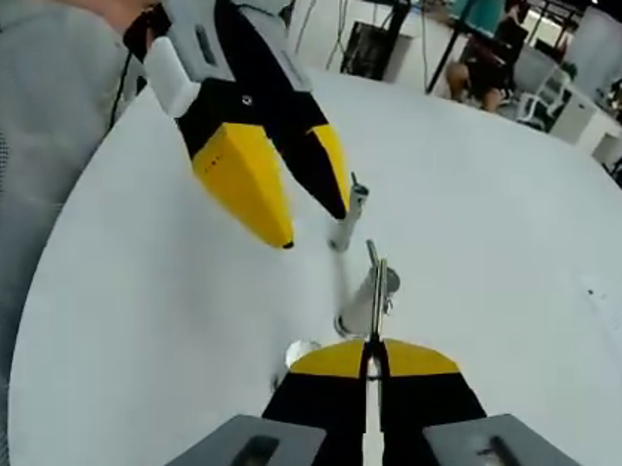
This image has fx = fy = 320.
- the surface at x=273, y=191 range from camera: 11.3 cm
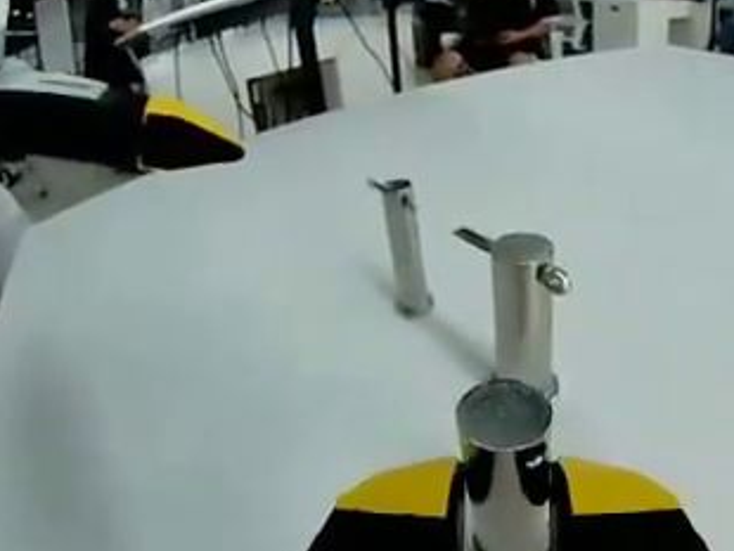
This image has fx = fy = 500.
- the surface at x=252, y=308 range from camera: 26.4 cm
